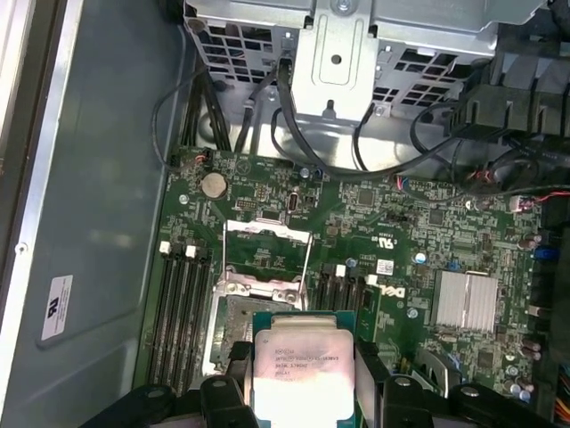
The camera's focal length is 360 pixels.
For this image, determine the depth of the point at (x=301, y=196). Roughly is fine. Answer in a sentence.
The camera depth at the point at (x=301, y=196) is 29 cm.
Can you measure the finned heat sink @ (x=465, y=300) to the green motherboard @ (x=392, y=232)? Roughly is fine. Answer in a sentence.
The green motherboard @ (x=392, y=232) lies at a distance from the finned heat sink @ (x=465, y=300) of about 7 cm.
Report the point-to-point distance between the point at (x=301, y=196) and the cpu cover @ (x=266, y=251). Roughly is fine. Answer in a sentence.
Going straight from the point at (x=301, y=196) to the cpu cover @ (x=266, y=251) covers 5 cm.
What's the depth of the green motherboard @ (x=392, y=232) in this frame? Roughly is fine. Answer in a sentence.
Looking through the camera, the green motherboard @ (x=392, y=232) is about 28 cm away.
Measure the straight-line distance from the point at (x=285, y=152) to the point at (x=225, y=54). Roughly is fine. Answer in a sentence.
The 3D distance between the point at (x=285, y=152) and the point at (x=225, y=54) comes to 9 cm.
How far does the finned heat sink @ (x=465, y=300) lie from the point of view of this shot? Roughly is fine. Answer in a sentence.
The camera's distance to the finned heat sink @ (x=465, y=300) comes out to 27 cm.
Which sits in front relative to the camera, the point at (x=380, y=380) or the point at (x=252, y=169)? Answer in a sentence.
Between the point at (x=252, y=169) and the point at (x=380, y=380), the nearer to the camera turns out to be the point at (x=380, y=380).
